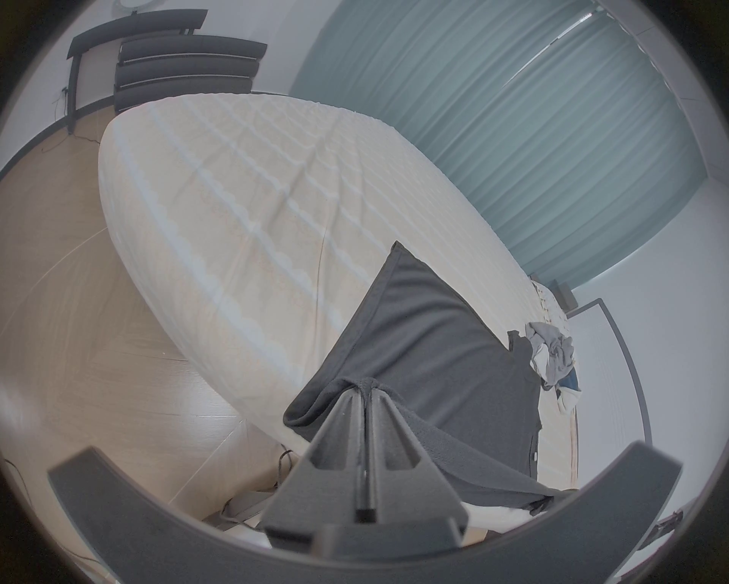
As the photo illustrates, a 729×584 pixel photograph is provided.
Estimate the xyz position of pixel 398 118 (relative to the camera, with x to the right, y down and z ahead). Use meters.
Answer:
(0.283, -1.371, 1.233)

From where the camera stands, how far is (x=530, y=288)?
3.409 ft

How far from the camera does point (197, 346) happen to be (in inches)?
5.91

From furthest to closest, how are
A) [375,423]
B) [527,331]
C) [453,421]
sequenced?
[527,331] > [453,421] > [375,423]

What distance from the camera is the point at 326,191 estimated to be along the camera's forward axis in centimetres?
30.3

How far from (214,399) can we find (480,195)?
1897 mm

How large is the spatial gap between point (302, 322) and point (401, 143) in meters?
1.11

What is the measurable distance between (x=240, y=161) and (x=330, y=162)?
0.19 meters

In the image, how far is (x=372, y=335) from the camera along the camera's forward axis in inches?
8.53

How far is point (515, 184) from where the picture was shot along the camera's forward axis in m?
1.13

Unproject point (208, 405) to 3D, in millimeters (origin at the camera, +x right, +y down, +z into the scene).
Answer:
(-391, 287, 376)

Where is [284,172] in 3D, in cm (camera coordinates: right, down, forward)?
(-12.3, -18.8, 27.0)

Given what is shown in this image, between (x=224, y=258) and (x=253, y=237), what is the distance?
4.1cm

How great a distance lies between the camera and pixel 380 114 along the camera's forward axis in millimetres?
1271

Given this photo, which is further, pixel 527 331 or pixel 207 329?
pixel 527 331

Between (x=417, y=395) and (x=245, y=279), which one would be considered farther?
(x=417, y=395)

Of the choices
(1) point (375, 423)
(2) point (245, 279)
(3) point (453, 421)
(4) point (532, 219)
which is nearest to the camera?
(1) point (375, 423)

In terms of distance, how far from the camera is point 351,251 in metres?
0.27

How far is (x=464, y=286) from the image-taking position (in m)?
0.42

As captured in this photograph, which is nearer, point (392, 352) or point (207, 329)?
point (207, 329)

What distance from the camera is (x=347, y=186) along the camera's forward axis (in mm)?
347

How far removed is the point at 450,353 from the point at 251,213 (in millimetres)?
333

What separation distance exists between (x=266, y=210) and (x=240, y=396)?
0.21 metres
